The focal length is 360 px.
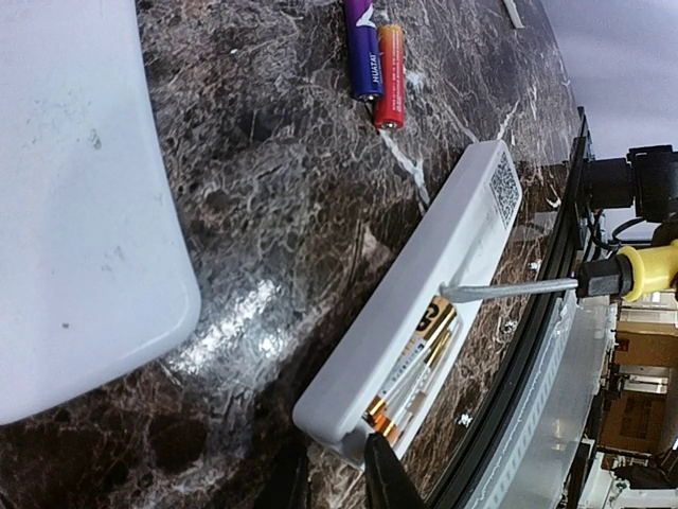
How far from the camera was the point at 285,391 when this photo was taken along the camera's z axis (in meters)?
0.098

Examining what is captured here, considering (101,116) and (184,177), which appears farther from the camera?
(184,177)

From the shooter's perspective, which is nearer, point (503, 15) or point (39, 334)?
point (39, 334)

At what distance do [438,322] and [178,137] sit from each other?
0.091m

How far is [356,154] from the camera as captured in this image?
11.7 cm

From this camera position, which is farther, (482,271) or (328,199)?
(482,271)

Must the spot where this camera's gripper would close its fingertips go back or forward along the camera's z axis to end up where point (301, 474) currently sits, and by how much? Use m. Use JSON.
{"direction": "back", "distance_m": 0.020}

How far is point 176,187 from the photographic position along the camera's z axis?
0.078 meters

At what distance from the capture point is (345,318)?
0.114m

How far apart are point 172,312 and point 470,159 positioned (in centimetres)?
13.7

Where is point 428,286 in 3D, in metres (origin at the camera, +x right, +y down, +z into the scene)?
(0.030, 0.009, 0.109)

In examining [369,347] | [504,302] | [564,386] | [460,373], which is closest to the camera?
[369,347]

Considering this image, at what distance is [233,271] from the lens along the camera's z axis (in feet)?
0.290

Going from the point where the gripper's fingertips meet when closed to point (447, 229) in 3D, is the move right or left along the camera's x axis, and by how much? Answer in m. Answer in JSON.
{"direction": "right", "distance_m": 0.039}

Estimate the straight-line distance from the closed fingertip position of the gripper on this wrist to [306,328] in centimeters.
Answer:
3.6

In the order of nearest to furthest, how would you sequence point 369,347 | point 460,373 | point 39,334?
1. point 39,334
2. point 369,347
3. point 460,373

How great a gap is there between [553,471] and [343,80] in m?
0.517

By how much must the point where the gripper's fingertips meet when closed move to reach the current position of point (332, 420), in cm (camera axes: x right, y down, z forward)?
(-0.2, -1.2, -0.5)

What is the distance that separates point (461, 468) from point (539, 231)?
180 millimetres

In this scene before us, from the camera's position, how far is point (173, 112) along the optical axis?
0.252 feet

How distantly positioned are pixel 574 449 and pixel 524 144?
1.847ft

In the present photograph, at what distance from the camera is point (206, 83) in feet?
0.268

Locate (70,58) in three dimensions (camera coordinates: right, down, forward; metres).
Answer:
(-0.045, -0.034, 0.046)

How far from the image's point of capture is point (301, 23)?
10.1cm

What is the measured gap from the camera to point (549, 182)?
27.5cm

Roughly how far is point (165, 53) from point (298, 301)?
0.075 meters

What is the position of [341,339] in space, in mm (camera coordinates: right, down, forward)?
(3, 25, 106)
